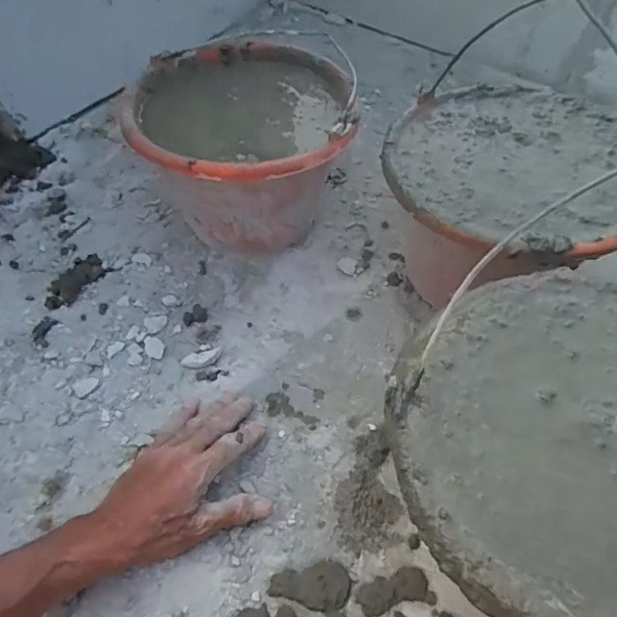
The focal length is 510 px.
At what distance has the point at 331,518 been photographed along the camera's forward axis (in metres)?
0.427

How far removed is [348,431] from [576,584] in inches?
9.64

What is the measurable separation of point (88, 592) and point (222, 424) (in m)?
0.160

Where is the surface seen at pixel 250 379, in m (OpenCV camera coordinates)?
(-0.059, 0.072, 0.511)

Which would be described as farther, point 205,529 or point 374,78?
point 374,78

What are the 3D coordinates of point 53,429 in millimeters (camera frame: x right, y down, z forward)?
(-239, 114, 475)

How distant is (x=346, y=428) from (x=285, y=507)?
3.57 inches

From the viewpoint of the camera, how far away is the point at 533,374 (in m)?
0.324

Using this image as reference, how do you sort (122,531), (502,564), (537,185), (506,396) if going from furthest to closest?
(537,185) → (122,531) → (506,396) → (502,564)

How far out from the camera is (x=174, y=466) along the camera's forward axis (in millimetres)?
409

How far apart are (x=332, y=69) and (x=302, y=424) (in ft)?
1.299

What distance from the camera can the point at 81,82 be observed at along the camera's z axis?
775mm

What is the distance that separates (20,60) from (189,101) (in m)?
0.292

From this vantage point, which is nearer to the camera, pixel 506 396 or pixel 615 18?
pixel 506 396

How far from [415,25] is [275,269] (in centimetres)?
75.6

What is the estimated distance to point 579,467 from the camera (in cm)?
28.6

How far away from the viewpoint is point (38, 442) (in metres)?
0.466

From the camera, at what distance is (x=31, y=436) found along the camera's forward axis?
0.470 metres

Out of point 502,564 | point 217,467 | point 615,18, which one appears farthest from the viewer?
point 615,18

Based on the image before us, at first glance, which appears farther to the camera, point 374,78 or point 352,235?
point 374,78

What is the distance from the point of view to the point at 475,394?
0.316m

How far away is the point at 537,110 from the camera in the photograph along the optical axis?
52.7 centimetres

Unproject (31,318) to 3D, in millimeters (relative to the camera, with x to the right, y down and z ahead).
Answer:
(-307, 11, 563)
